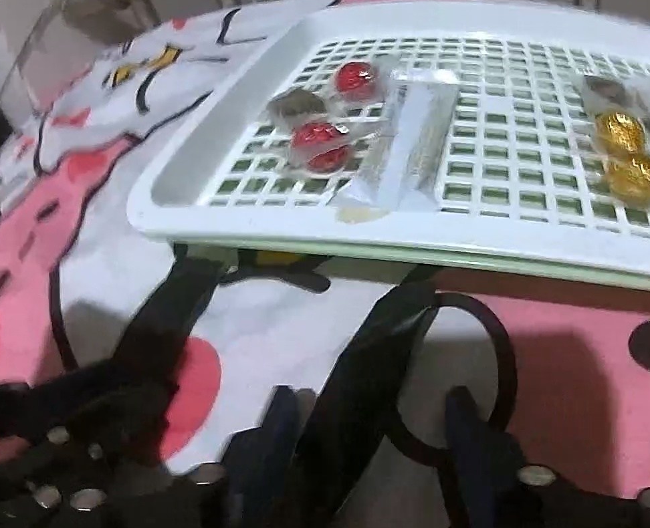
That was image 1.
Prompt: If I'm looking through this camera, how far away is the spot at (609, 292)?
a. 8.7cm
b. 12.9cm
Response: b

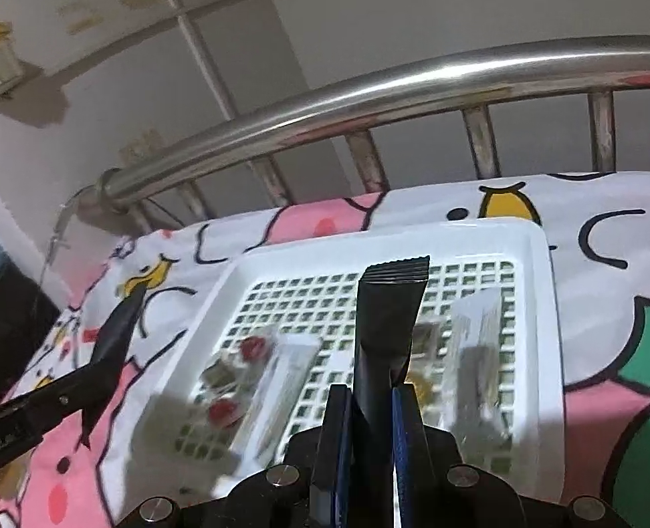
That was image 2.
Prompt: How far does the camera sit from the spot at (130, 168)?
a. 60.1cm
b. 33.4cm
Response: a

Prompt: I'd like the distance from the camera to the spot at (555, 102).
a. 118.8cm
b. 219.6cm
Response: a

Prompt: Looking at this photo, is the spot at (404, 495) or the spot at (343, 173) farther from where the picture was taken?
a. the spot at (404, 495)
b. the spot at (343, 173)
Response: b

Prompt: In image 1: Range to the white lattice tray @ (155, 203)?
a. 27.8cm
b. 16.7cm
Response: b

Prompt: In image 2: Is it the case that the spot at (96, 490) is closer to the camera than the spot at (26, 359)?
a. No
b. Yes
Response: b

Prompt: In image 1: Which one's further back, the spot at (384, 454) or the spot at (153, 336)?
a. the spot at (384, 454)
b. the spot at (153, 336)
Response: b

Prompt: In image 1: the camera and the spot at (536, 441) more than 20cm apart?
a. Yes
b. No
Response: b

